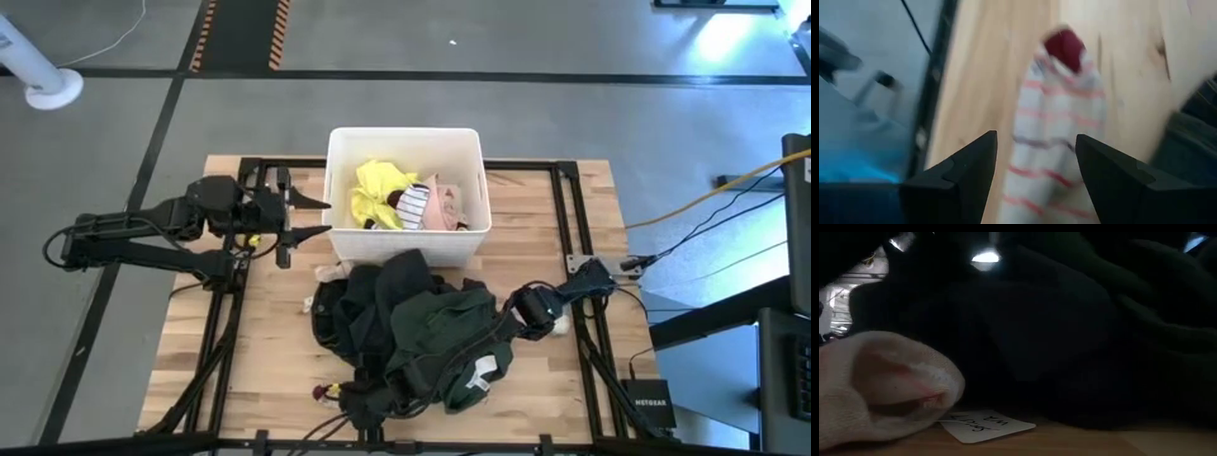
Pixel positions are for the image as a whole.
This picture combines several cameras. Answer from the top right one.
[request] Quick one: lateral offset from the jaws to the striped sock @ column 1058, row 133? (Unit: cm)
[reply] 2.0 centimeters to the right
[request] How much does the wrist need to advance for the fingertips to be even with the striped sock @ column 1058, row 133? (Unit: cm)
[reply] about 3.8 centimeters
